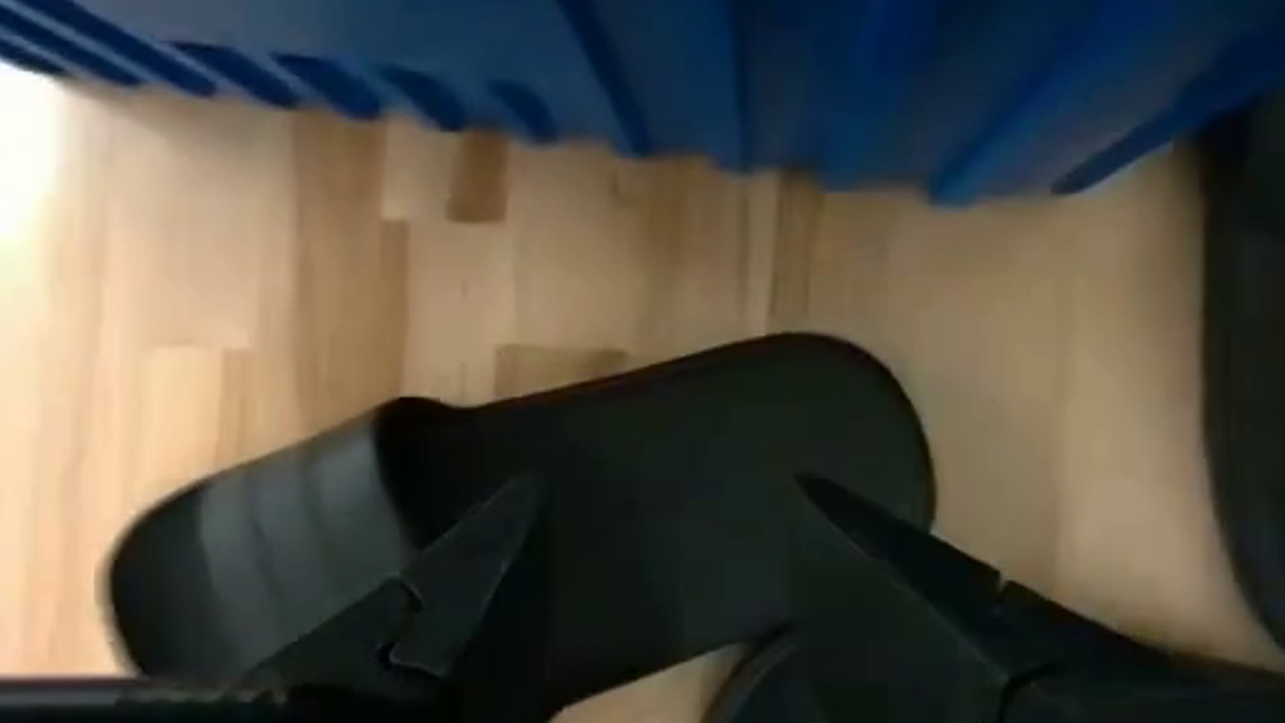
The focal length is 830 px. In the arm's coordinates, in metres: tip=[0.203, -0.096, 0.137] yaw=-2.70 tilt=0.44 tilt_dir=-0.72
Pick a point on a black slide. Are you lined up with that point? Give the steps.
Black slide: at (662, 451)
Where the gripper would land: (728, 461)
Offset right in the image ≈ -0.020 m
Offset up in the image ≈ 0.003 m
Image right, in the arm's axes = (cos(yaw), sin(yaw)) = (cos(-2.70), sin(-2.70)) = (-0.904, -0.427)
Image up, in the arm's axes = (-sin(yaw), cos(yaw)) = (0.427, -0.904)
Move = offset right · image right + offset up · image up = -0.020 · (-0.904, -0.427) + 0.003 · (0.427, -0.904) = (0.019, 0.006) m
Goal = tip + move = (0.203, -0.096) + (0.019, 0.006) = (0.222, -0.090) m
Length of the move = √(0.019² + 0.006²) = 0.01992 m
Lined up (within 0.02 m)? 0.01992 < 0.02, so yes
